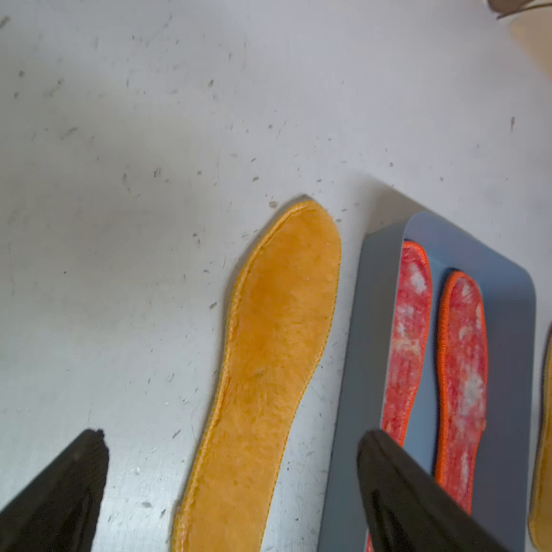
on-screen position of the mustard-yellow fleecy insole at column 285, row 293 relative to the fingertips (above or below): above
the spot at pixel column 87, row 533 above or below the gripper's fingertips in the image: below
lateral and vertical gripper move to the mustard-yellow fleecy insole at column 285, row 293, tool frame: right 3.3 cm and down 2.2 cm
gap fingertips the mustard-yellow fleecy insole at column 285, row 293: 12.2 cm
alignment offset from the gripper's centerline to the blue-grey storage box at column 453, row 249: right 18.9 cm and down 2.5 cm
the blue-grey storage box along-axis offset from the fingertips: 18.8 cm
